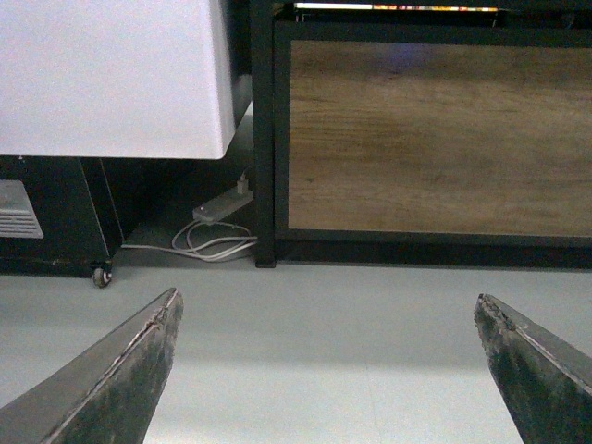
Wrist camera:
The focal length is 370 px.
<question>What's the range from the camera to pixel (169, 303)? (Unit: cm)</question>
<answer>Approx. 9cm.</answer>
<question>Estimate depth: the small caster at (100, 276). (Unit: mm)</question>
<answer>Approx. 855mm.</answer>
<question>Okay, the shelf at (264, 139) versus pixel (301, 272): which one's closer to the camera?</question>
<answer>The shelf at (264, 139).</answer>
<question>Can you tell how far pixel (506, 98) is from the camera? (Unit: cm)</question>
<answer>Approx. 70cm.</answer>
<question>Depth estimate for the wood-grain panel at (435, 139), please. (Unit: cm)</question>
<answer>Approx. 75cm.</answer>
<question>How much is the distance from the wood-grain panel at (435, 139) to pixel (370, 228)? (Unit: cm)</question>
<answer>Approx. 24cm.</answer>
